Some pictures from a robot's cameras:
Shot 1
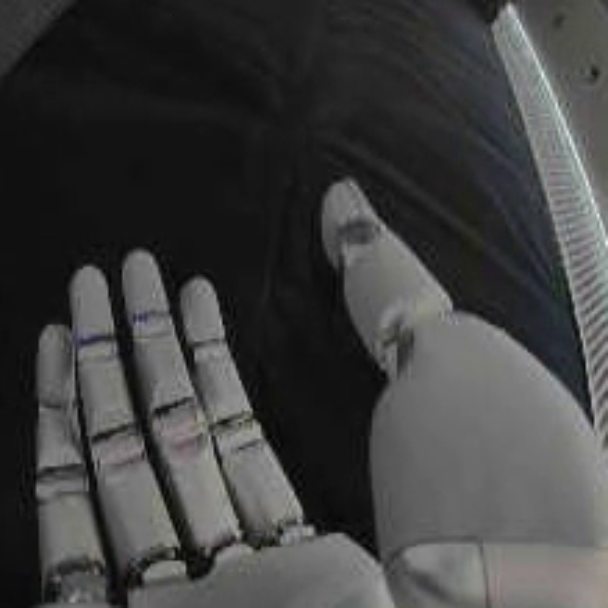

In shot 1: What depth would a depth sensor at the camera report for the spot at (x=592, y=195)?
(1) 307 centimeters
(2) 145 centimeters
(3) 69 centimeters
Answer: 2
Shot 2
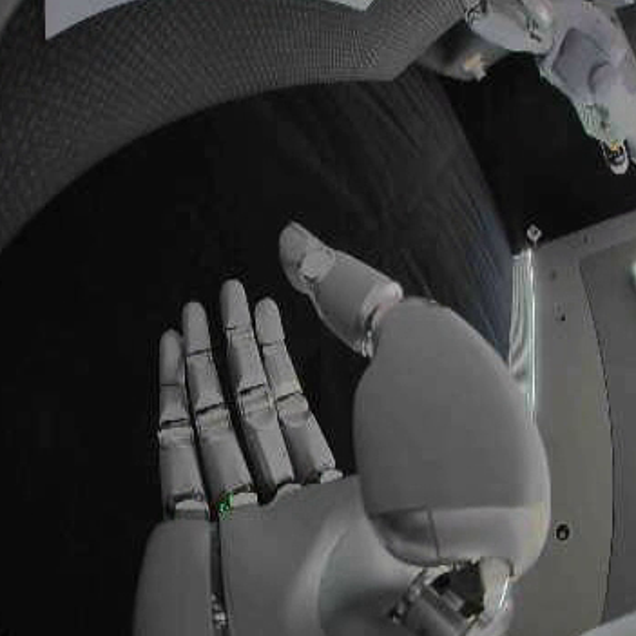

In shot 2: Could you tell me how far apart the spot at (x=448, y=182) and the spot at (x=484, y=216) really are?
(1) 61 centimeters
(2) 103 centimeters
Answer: 1
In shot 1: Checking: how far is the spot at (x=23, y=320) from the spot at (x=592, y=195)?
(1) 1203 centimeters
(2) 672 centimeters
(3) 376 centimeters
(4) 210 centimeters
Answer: 4
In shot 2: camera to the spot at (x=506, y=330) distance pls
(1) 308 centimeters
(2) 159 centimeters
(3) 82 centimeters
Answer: 2
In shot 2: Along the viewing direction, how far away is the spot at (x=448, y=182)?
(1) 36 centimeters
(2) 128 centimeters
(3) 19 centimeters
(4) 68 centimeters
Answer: 2
